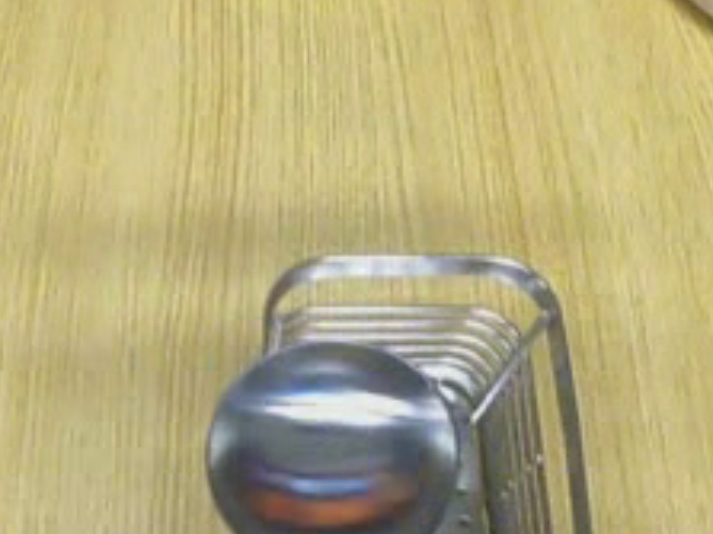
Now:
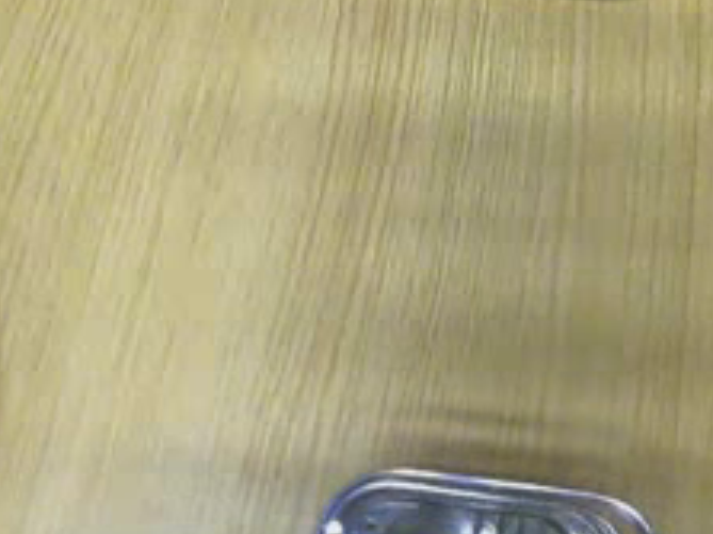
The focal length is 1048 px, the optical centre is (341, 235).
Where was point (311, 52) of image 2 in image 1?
[161, 50]
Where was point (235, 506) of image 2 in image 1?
[149, 436]
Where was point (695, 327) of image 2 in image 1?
[531, 229]
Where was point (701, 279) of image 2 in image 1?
[529, 186]
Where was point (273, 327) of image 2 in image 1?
[165, 266]
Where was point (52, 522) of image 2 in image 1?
out of view
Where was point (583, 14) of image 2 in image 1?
out of view
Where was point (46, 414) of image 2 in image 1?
out of view
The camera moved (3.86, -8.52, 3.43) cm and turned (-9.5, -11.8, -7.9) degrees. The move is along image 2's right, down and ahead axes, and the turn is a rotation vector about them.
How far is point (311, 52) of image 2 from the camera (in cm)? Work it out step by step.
Match in image 1: (161, 50)
Lens distortion: too large to triangulate
Estimated depth ≈ 37.2 cm
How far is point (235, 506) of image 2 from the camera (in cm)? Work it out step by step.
Match in image 1: (149, 436)
Lens distortion: too large to triangulate
Estimated depth ≈ 30.7 cm
